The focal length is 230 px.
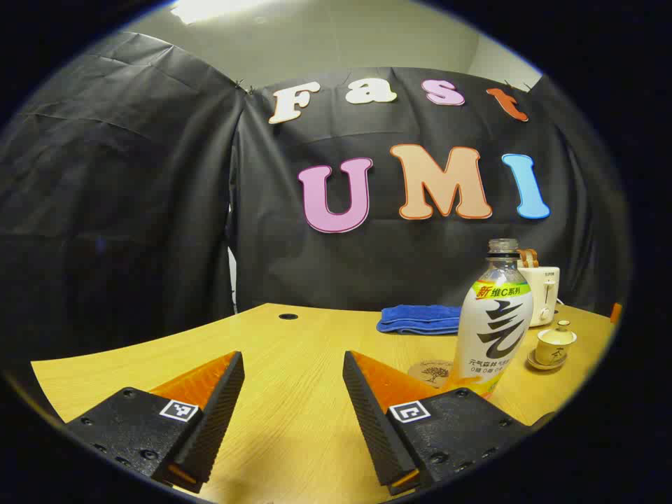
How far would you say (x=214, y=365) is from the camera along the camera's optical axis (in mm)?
103

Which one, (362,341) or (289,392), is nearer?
(289,392)

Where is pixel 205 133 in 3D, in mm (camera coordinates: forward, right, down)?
(819, -608, -678)

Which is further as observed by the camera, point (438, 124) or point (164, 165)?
point (438, 124)

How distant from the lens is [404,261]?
0.834m

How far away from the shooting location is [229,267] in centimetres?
96.3

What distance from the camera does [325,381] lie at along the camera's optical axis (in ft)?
0.891

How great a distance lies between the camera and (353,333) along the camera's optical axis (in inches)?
19.40

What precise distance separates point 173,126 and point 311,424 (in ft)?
3.877

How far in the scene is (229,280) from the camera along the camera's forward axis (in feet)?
3.115

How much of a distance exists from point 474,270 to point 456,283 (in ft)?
0.299

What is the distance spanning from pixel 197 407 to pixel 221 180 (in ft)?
3.621

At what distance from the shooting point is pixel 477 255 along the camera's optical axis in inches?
29.34

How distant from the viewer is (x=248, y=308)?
95.1cm

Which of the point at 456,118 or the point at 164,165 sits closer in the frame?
the point at 164,165

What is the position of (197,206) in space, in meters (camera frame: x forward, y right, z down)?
(0.807, -0.584, -0.227)

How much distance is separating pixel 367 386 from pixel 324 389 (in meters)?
0.202
